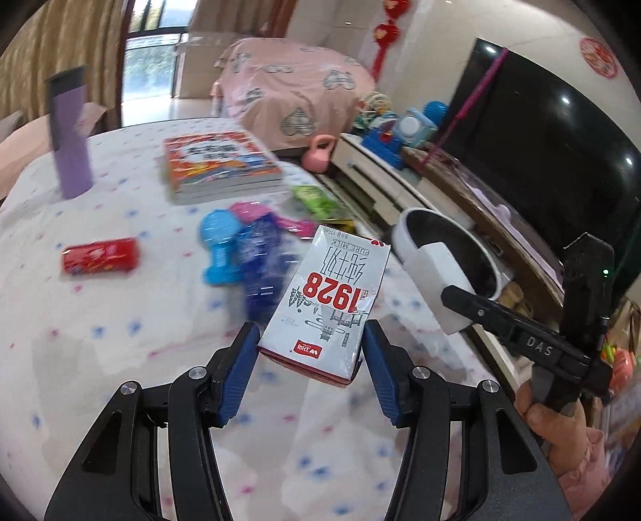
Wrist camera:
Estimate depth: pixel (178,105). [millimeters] 2273 millimetres.
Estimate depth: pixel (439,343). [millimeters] 240 millimetres.
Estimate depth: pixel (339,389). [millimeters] 183 millimetres.
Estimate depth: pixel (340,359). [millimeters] 102 millimetres.
